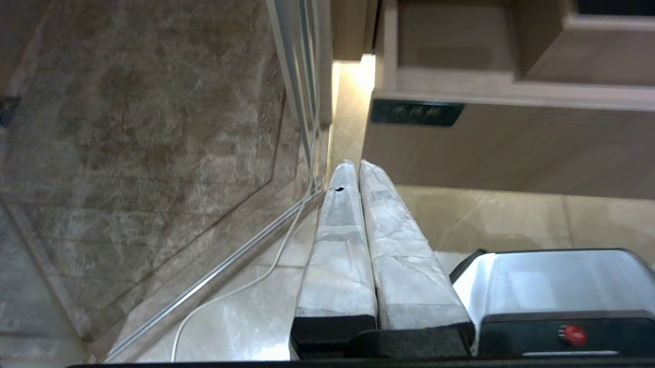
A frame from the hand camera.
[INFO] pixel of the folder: not in the image
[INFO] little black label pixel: (417, 112)
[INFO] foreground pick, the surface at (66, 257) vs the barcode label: not in frame
